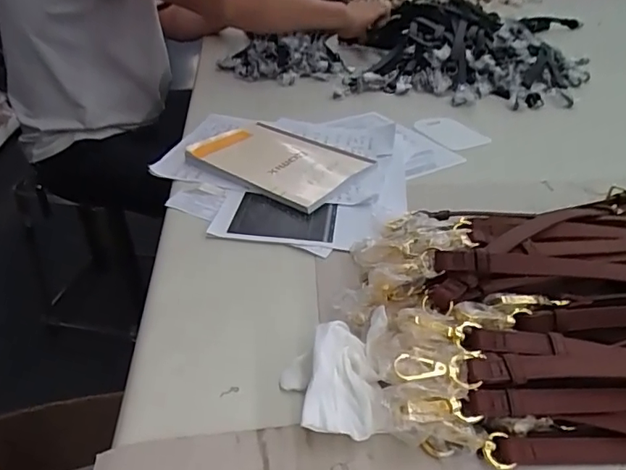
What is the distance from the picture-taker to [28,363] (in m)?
1.556

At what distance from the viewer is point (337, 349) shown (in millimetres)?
373

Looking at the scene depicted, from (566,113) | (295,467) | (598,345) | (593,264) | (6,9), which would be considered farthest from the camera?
(6,9)

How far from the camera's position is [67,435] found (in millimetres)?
712

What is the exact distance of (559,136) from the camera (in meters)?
0.864

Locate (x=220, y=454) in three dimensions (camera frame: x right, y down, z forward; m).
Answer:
(-0.061, 0.144, 0.336)

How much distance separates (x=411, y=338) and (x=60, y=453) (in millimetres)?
618

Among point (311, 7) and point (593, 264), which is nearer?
point (593, 264)

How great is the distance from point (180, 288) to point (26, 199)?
1.027 m

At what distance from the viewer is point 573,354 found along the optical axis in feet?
1.171

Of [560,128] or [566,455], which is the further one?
[560,128]

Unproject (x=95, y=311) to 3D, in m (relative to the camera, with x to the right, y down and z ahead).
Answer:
(-0.627, 0.220, 1.446)

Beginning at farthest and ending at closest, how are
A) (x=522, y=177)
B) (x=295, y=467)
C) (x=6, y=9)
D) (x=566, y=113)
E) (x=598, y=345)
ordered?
1. (x=6, y=9)
2. (x=566, y=113)
3. (x=522, y=177)
4. (x=598, y=345)
5. (x=295, y=467)

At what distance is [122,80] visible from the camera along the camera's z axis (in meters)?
1.063

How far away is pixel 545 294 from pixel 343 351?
6.09 inches

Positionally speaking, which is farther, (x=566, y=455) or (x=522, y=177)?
(x=522, y=177)

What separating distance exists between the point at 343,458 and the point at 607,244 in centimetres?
28.0

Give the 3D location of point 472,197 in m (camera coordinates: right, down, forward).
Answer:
(0.199, -0.047, 0.662)

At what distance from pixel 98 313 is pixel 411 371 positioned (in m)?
1.305

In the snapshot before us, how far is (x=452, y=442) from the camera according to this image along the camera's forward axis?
33.5 centimetres

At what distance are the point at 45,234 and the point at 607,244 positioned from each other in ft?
4.316

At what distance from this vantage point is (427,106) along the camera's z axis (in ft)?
2.887

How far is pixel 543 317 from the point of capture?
383 millimetres
